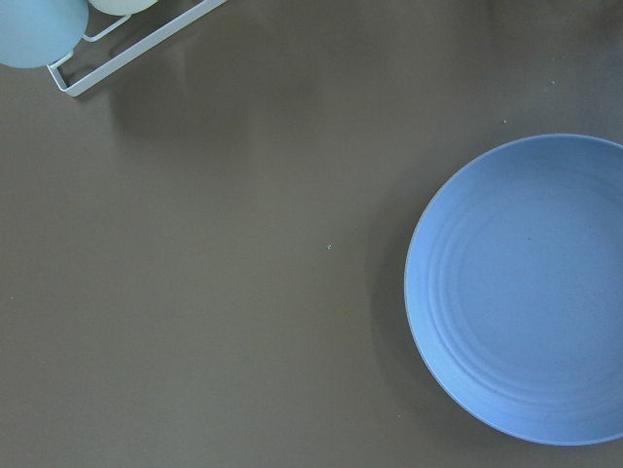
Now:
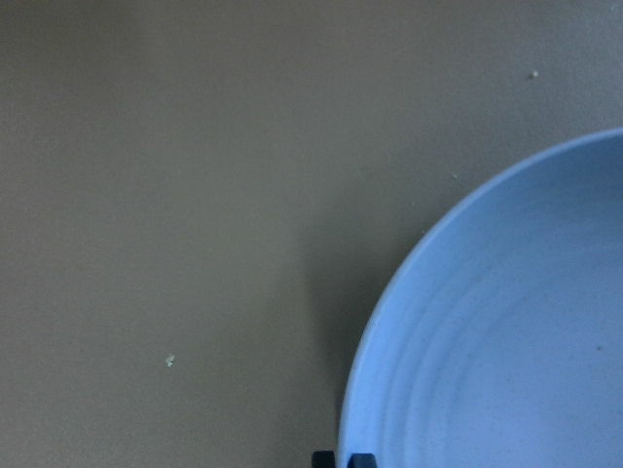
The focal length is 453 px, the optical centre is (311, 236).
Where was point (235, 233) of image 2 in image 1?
[360, 191]
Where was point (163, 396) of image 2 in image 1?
[325, 263]
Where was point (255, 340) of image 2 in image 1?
[367, 240]
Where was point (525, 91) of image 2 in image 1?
[500, 129]
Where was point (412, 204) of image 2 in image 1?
[443, 181]
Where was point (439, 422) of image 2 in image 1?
[451, 280]
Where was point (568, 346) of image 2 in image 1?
[515, 249]
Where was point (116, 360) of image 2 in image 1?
[305, 245]
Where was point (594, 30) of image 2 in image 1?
[537, 101]
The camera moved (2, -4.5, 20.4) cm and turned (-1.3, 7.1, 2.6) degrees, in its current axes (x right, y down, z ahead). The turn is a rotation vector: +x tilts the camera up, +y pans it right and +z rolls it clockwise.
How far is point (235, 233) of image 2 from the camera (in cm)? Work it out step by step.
Same point in image 1: (360, 191)
Lens distortion: small
Without the rotation = (360, 191) rotated by (1.3, -7.1, -2.6) degrees = (301, 180)
Shift in x = 301 − 235 = 66 px
Pixels from centre = 301 − 311 = -10 px
Depth = (focal length × move right − pixels from centre × move ahead) ÷ shift = (453 × 2 − (-10) × 20.4) ÷ 66 = (906 − (-204)) ÷ 66 = 1110 ÷ 66 = 16.8 cm
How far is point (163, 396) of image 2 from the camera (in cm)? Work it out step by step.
Same point in image 1: (325, 263)
Lens distortion: small
Without the rotation = (325, 263) rotated by (1.3, -7.1, -2.6) degrees = (270, 253)
Shift in y = 253 − 396 = -143 px
Pixels from centre = 253 − 236 = 17 px
Depth = (focal length × move down − pixels from centre × move ahead) ÷ shift = (453 × (-4.5) − 17 × 20.4) ÷ (-143) = (-2038.5 − 346.8) ÷ (-143) = -2385.3 ÷ (-143) = 16.7 cm
